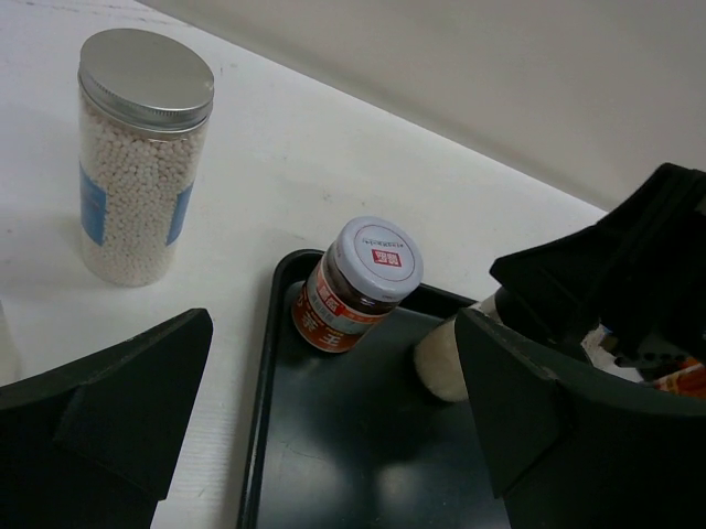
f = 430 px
Query: Estimate the true distance between pixel 669,140 and pixel 407,456. I need it in mm. A rough figure will do.
Result: 667 mm
Query: Need the camera-distance difference: pixel 490,223 minus pixel 441,472. I need it in mm. A rough figure will do.
Result: 227 mm
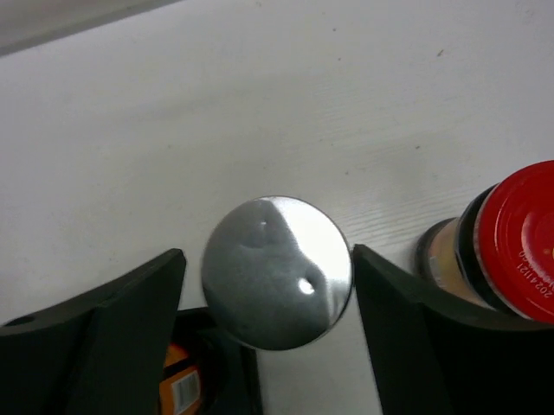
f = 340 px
Query: Estimate the true distance between pixel 313,85 and pixel 303,293. I need it in mm. A rough figure will do.
Result: 234 mm
Query: Need the camera-distance difference: pixel 118,106 minus pixel 351,394. I need it in mm. A rough figure will do.
Result: 91 mm
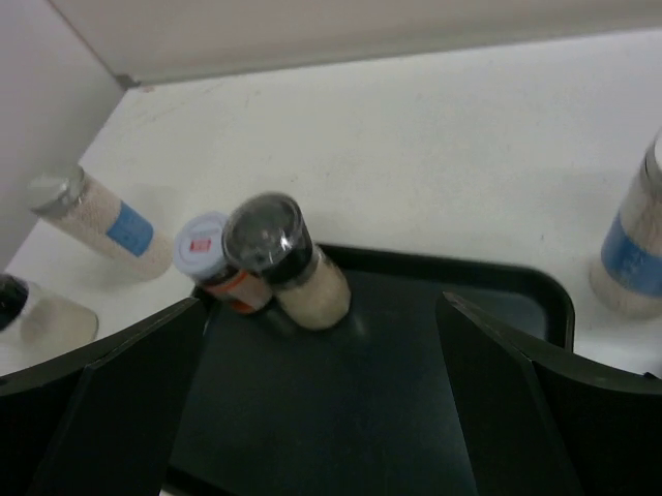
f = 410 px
Query: Estimate the true distance between pixel 565,178 and pixel 401,334. I need it in mm. A rough figure will do.
Result: 210 mm
Query: Need the camera-distance difference: pixel 631,81 minus pixel 575,300. I need it in mm. A rough figure will do.
Result: 85 mm
